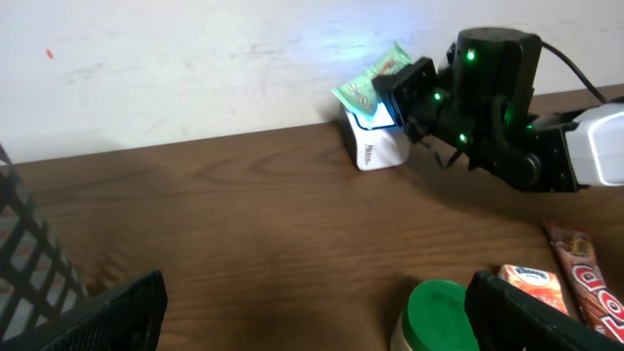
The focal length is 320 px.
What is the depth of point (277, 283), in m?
0.359
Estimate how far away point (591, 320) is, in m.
0.319
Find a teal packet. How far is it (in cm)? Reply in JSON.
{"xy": [356, 94], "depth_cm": 46.3}
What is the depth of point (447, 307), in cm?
25.4
